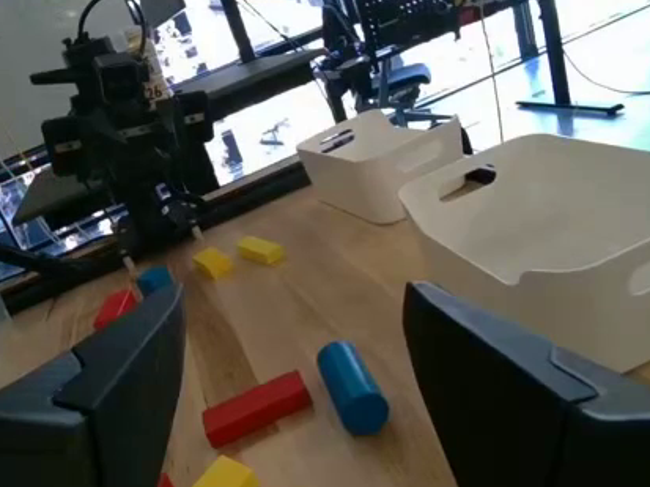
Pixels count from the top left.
<question>If image x increased to the left instead, would the x of the blue cylinder at column 359, row 402 minus the x of the red bar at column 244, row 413 be positive or negative?</question>
<answer>Negative.</answer>
<question>Which side of the red bar is the blue cylinder at column 359, row 402 not on, left or right?</question>
<answer>Left.</answer>
